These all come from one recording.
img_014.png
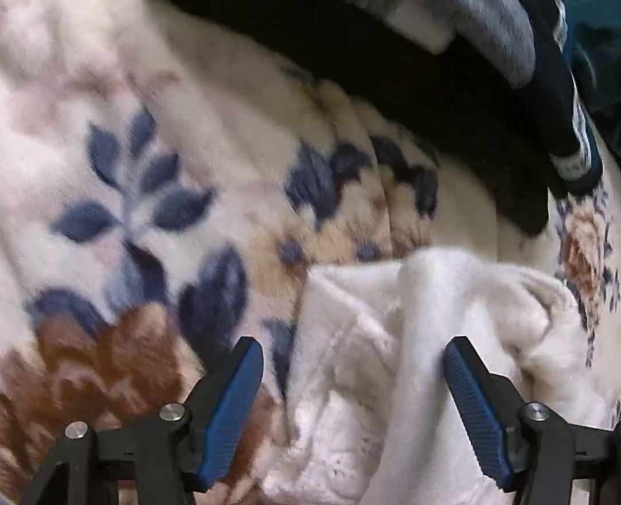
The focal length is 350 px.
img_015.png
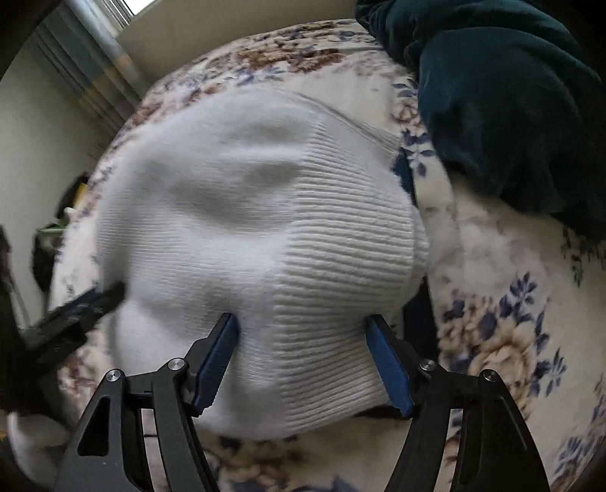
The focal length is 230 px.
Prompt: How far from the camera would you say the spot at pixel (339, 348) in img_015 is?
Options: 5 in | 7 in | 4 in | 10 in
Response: 4 in

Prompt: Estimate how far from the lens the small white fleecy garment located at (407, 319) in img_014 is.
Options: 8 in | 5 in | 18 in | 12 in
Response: 5 in

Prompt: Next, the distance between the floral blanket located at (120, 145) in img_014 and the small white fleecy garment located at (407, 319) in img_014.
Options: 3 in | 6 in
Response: 6 in

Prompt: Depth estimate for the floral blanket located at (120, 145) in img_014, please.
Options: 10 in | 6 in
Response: 6 in

